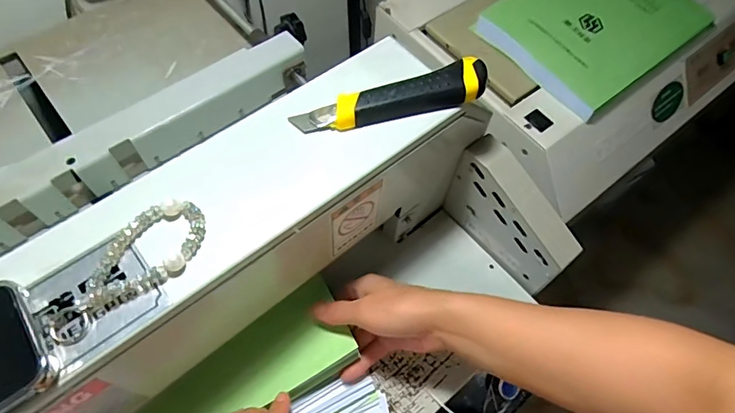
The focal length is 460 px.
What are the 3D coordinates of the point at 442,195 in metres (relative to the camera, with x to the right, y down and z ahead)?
(0.085, -0.012, 0.524)

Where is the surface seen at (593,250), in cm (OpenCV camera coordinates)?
(78.5, 15.3, 160.0)

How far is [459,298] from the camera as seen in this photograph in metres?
0.372

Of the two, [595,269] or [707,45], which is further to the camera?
[595,269]

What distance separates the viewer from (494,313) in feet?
1.173

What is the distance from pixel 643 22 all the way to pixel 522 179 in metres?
0.410

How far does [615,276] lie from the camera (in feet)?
5.201

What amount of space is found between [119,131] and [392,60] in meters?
0.335

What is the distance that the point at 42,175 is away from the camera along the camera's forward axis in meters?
0.483

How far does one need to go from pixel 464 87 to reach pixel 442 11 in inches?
16.58

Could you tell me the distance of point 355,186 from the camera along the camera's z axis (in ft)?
1.162

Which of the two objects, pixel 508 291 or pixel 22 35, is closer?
pixel 508 291

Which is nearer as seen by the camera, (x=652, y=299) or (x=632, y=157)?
(x=632, y=157)

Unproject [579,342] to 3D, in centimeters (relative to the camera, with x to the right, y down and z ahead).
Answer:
(14.9, 9.6, 32.6)

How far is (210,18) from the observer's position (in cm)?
70.5

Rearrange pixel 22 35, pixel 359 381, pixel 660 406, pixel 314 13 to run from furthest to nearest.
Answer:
pixel 314 13
pixel 22 35
pixel 359 381
pixel 660 406

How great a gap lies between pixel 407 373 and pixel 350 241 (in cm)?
15.2

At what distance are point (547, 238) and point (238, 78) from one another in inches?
16.31

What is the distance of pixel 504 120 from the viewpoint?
625 millimetres

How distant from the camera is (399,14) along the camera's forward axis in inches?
27.93

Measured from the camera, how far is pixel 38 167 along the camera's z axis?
49.5 cm

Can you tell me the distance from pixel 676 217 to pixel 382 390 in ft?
5.025

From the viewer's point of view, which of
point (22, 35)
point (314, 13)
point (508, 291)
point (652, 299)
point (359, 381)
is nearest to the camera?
point (359, 381)
